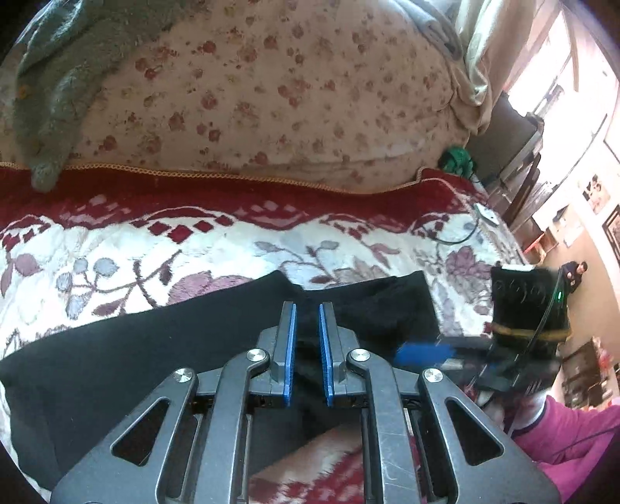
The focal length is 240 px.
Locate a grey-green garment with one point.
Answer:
(58, 85)

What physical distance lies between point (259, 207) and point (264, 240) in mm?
72

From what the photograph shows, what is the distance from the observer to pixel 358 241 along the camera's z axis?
388 mm

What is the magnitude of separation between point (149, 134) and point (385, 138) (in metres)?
0.503

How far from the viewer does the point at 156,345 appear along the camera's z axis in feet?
0.451

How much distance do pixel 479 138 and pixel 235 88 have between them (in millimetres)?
948

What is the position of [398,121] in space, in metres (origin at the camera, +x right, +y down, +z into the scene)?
(0.244, -0.354, 0.531)

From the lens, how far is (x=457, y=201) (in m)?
0.543

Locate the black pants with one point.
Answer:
(154, 341)

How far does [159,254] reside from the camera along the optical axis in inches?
8.67

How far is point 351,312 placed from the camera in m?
0.204

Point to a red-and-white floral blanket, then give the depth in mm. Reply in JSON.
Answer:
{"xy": [154, 248], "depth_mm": 223}

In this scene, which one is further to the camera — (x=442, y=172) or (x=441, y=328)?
(x=442, y=172)

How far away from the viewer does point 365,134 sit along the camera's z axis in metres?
0.479

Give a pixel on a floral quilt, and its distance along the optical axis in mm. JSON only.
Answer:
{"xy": [291, 85], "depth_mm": 358}

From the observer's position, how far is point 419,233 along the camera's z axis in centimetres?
54.5

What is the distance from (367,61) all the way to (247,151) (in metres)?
0.357

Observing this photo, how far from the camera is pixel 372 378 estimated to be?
0.230ft

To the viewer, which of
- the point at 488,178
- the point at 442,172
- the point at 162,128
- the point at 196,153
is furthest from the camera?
the point at 488,178

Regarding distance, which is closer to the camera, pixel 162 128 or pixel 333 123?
pixel 162 128

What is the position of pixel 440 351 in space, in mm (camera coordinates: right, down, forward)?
(115, 85, 171)
